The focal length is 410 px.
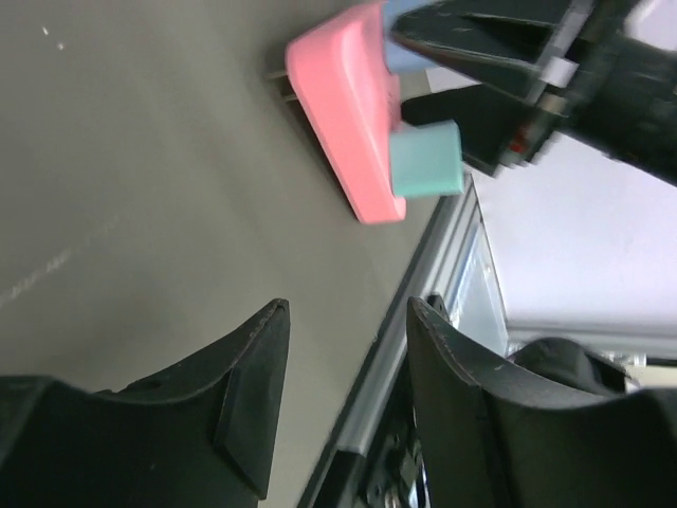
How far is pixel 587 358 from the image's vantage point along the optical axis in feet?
0.980

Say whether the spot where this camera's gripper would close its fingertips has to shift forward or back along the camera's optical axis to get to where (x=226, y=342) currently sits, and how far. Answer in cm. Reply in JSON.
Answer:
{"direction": "back", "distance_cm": 4.8}

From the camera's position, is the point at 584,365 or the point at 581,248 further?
the point at 581,248

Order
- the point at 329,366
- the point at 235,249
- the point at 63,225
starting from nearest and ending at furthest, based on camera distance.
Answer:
the point at 63,225 → the point at 235,249 → the point at 329,366

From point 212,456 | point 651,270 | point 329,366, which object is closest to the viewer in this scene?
point 212,456

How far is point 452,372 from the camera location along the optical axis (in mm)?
83

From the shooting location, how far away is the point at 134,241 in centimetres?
15.6

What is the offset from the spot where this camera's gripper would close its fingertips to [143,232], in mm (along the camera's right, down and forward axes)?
(-79, -28, 10)

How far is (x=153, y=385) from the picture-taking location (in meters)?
0.072

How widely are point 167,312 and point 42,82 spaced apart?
0.090 metres

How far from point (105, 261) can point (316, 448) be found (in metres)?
0.170

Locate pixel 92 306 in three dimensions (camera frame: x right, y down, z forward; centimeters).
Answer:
(-8.7, 1.8, 14.2)

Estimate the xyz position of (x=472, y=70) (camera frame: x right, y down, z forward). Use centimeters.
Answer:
(6.2, -8.9, 19.7)

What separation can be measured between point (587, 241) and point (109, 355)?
1.880 ft

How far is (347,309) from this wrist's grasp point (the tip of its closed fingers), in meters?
0.136

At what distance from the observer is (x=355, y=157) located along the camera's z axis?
0.805 ft

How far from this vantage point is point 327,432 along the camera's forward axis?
0.260 metres

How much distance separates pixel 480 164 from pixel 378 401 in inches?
7.39

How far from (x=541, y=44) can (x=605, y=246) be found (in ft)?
1.452

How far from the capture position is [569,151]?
0.479 meters

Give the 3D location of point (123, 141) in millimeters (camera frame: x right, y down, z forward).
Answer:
(-82, -42, 153)

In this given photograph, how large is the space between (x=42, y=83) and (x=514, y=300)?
2.177 ft

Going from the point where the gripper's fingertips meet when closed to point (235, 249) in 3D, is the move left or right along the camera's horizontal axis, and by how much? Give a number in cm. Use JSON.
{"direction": "left", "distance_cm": 5.3}

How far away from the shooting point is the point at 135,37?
0.158 meters

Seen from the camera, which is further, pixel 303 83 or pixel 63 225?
pixel 303 83

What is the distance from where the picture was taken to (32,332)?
0.415ft

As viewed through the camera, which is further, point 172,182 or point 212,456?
point 172,182
